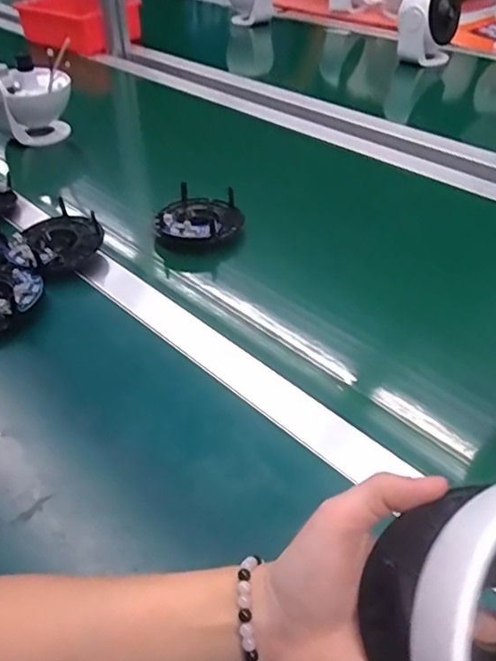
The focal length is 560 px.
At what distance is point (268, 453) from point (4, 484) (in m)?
0.189

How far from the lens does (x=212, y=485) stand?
38.9cm

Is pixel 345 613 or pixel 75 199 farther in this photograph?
pixel 75 199

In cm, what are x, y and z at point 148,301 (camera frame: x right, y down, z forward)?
(-25.7, -7.2, 144.8)

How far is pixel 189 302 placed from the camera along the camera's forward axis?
0.562 m

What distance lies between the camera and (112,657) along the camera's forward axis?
0.234m

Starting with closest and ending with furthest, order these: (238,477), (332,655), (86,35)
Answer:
(332,655) < (238,477) < (86,35)

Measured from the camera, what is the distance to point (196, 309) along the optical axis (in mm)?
555

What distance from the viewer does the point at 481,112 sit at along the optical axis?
121.3 cm

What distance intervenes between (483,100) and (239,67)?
0.567 m

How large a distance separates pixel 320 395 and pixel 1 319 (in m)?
0.292

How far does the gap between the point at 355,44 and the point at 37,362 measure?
1.294 meters

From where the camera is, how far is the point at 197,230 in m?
0.611

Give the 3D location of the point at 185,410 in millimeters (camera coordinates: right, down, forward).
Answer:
(-50, 63, 437)

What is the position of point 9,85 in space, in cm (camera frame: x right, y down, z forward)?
(-34.0, -34.7, 81.6)

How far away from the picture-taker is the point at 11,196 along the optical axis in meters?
0.692

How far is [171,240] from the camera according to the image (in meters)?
0.616

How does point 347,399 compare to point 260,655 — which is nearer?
point 260,655

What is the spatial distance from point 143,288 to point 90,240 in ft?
2.728

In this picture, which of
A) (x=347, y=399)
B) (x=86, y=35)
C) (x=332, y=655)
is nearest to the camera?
(x=332, y=655)

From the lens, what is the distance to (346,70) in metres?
1.494

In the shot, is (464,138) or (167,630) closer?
(167,630)

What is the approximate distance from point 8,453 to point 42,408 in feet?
0.148
